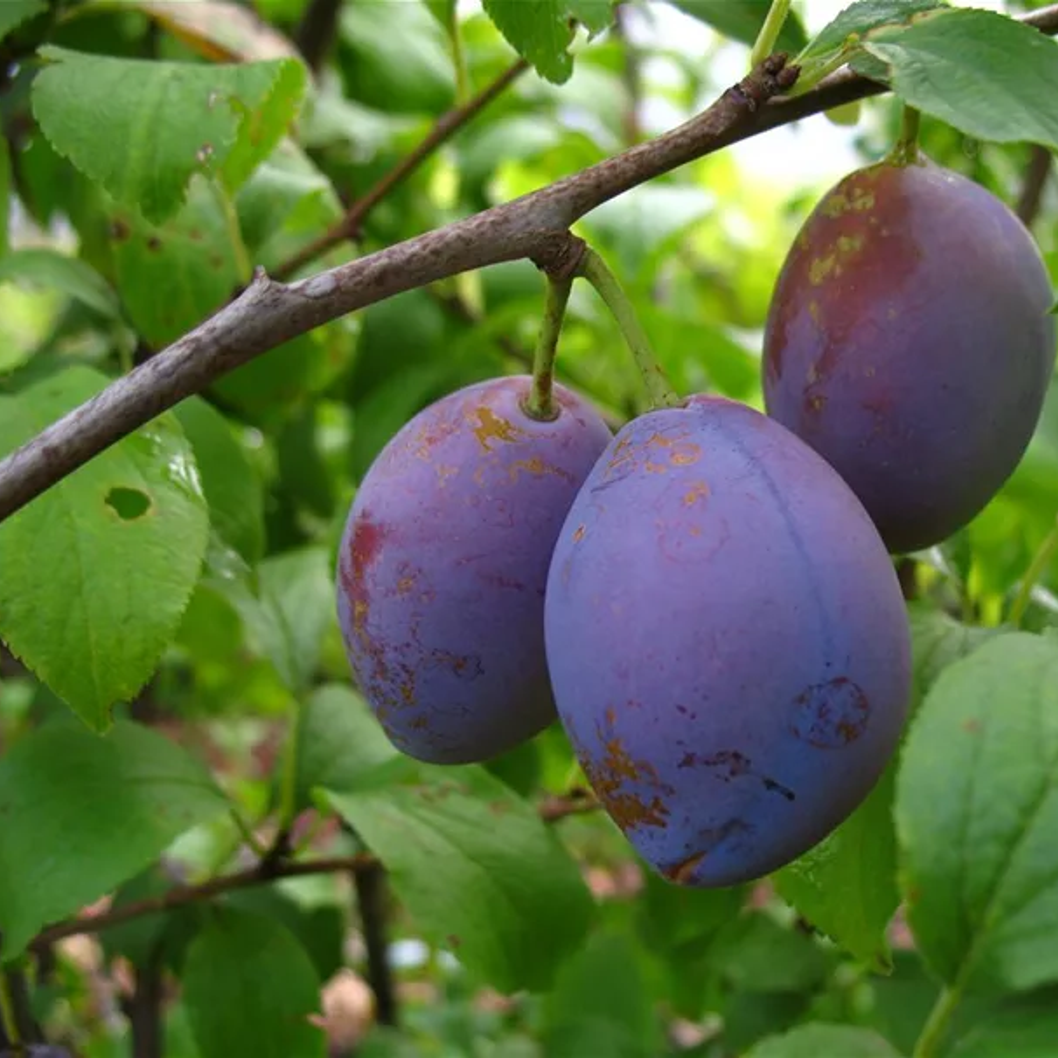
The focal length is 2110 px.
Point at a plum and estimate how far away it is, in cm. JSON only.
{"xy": [724, 642], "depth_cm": 19.2}
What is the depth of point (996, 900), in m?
0.18
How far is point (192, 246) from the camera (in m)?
0.31
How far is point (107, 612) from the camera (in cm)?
23.2
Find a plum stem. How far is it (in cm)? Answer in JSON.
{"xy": [630, 328], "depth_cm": 21.7}
